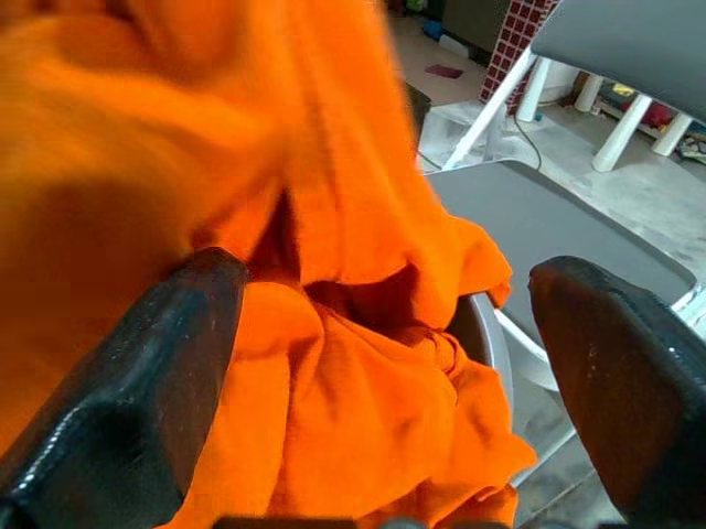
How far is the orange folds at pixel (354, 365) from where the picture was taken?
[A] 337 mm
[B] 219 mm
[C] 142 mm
[C] 142 mm
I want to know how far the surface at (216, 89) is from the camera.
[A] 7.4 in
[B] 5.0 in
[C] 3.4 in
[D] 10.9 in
[C] 3.4 in
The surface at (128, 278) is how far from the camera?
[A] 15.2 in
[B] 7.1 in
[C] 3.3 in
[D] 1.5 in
[C] 3.3 in
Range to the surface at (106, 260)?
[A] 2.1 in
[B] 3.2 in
[B] 3.2 in
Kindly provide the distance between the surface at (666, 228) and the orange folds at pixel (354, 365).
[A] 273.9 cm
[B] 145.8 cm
[B] 145.8 cm
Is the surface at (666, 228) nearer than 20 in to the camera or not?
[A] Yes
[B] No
[B] No
